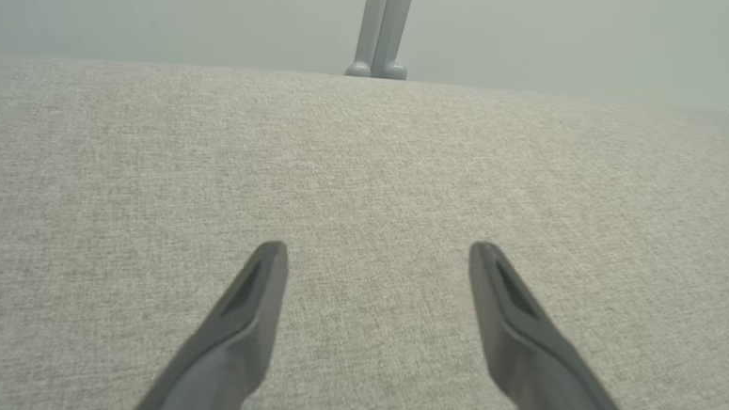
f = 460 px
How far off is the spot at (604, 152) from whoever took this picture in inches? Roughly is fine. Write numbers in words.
Thirteen inches.
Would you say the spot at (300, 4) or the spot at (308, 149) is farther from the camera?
The spot at (300, 4).
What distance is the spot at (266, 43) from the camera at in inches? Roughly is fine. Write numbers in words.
Twenty-five inches.
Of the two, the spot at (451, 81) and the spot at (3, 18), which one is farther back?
The spot at (451, 81).
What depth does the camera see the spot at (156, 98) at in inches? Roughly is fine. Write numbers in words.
Ten inches.
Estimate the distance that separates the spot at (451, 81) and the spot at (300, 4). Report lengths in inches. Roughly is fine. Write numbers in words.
Eleven inches.
